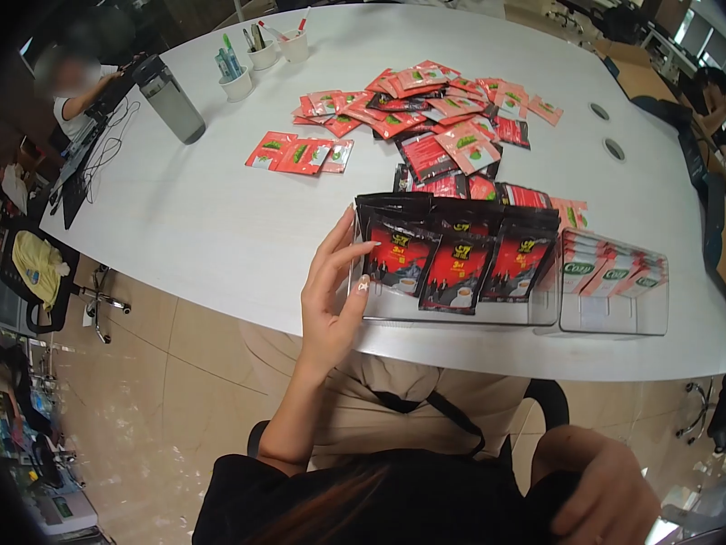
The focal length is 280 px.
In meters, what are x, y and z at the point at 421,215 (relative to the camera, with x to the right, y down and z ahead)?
(0.052, -0.051, 0.240)

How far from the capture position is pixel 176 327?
1.166 m

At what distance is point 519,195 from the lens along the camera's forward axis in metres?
0.311

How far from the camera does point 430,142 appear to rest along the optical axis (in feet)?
1.162

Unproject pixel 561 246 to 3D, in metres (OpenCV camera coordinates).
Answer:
(0.200, -0.027, 0.228)

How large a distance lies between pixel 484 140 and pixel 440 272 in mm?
209

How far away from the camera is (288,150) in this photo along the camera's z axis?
0.385 metres

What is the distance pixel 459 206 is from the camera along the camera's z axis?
0.233 meters

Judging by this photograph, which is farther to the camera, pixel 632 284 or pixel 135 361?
pixel 135 361

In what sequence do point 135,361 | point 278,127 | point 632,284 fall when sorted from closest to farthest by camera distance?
point 632,284, point 278,127, point 135,361

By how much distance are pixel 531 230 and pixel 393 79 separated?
347mm

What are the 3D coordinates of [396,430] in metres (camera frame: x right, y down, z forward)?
(0.053, 0.268, 0.416)

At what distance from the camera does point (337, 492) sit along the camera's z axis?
104 millimetres

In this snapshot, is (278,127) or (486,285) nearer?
(486,285)

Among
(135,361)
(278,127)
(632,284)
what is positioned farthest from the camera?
(135,361)

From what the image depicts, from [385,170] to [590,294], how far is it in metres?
0.322

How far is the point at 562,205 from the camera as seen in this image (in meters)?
0.315

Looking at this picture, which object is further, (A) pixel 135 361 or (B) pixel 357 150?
(A) pixel 135 361

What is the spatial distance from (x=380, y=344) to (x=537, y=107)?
49.9cm

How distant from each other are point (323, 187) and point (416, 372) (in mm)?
363

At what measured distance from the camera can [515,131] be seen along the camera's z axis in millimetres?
353

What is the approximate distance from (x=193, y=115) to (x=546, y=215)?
23.98 inches

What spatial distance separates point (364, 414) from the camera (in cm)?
43.3
